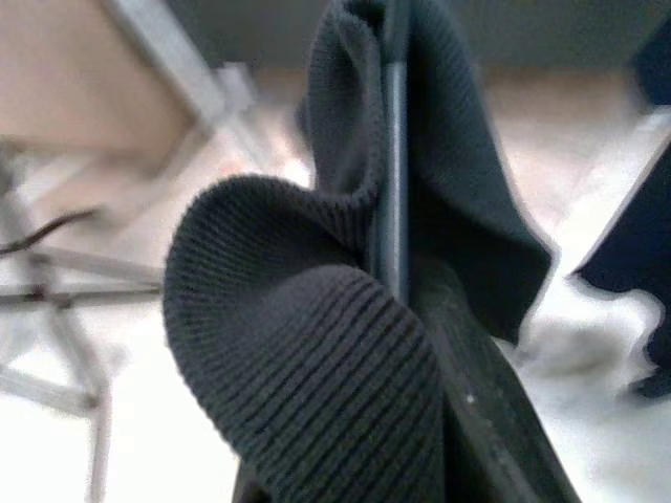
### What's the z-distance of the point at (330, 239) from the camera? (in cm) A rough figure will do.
7 centimetres, roughly.

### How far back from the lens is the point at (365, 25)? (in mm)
That's 82 millimetres.

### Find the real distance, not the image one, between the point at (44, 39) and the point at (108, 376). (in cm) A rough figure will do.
It's about 72 centimetres.

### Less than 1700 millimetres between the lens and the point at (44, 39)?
yep

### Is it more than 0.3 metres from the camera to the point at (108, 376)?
yep

